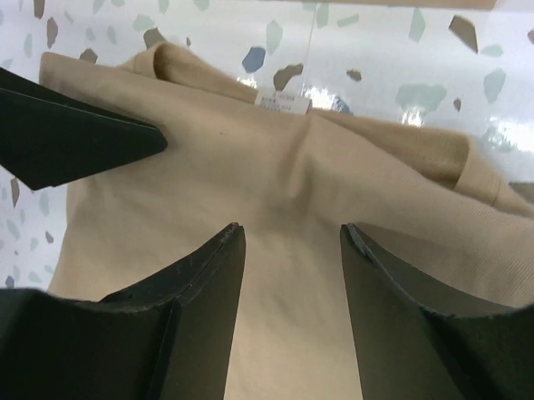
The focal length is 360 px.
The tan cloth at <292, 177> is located 28 millimetres from the end effector's fingertips.
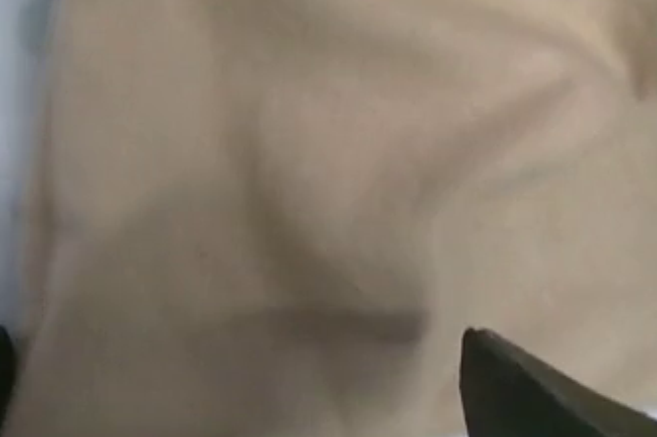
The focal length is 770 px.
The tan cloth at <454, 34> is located 78 millimetres from the end effector's fingertips.
